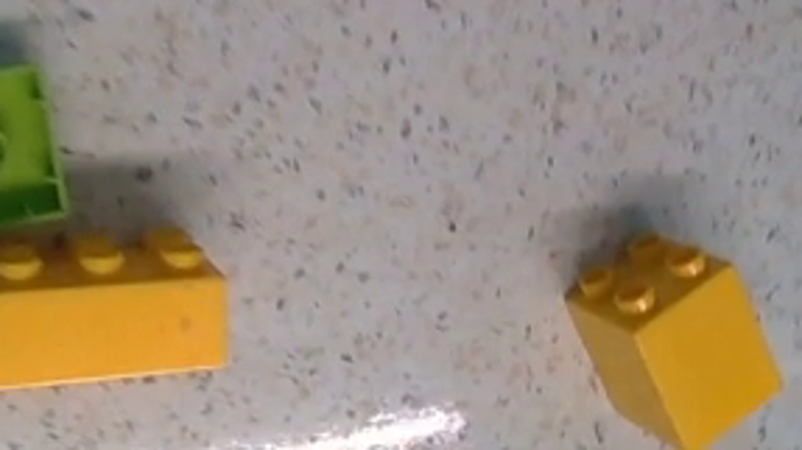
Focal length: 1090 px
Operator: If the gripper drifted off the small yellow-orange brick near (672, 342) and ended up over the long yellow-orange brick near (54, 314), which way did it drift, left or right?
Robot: left
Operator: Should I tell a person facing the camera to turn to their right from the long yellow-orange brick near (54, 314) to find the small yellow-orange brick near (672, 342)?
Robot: no
